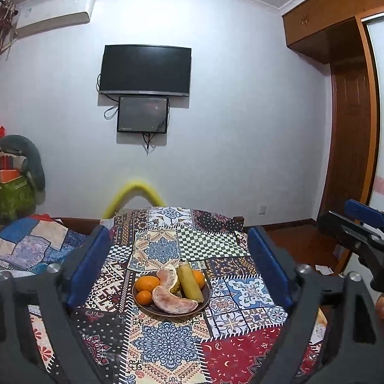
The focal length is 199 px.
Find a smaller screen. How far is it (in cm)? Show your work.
Location: (143, 114)
Endpoints: (117, 115), (168, 117)
Size in the image = √((168 - 117)² + (117 - 115)²) = 51 px
Real size ≈ 39.7 cm
Distance = focal length × real size / size in the image = 199 × 39.7 / 51 = 154.9 cm
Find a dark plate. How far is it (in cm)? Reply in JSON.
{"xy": [207, 300], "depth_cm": 39.7}
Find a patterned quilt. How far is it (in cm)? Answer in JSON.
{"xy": [28, 244], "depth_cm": 72.9}
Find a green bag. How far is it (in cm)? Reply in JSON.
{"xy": [12, 194], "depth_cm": 110.6}
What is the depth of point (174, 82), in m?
1.446
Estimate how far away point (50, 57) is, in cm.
126.8
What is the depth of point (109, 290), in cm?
40.7
